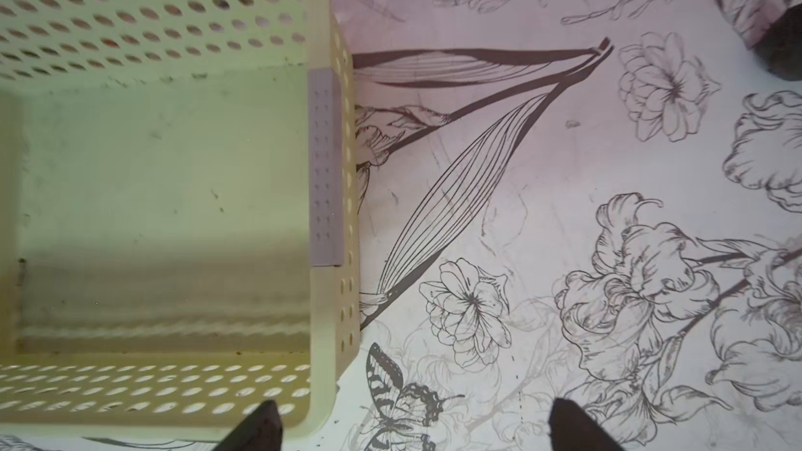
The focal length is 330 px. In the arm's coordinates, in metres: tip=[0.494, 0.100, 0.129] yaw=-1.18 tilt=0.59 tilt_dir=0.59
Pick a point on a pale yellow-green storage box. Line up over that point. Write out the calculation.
Pale yellow-green storage box: at (159, 190)
Going straight down, the gripper lands at: (442, 342)
Gap right in the image ≈ -0.206 m
Gap up in the image ≈ 0.095 m
Image right, in the arm's axes = (cos(yaw), sin(yaw)) = (cos(-1.18), sin(-1.18)) = (0.381, -0.925)
Image up, in the arm's axes = (-sin(yaw), cos(yaw)) = (0.925, 0.381)
Move = gap right · image right + gap up · image up = -0.206 · (0.381, -0.925) + 0.095 · (0.925, 0.381) = (0.009, 0.227) m
Target = tip + move = (0.494, 0.100) + (0.009, 0.227) = (0.503, 0.327) m
Length of the move = √(0.009² + 0.227²) = 0.227 m
Lined up already (within 0.02 m)? 0.227 ≥ 0.02, so no
